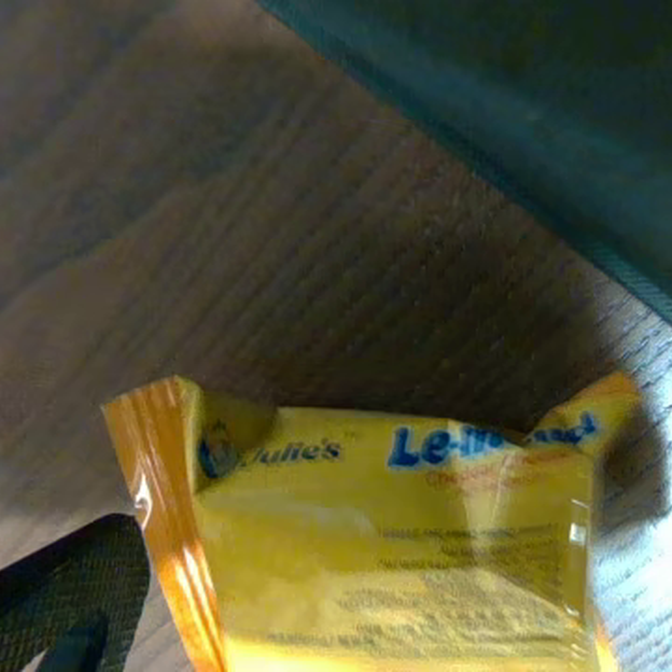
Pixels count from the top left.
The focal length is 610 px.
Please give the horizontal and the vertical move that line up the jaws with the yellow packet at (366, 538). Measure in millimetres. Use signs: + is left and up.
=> 6, 11
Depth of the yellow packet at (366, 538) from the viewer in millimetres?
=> 82
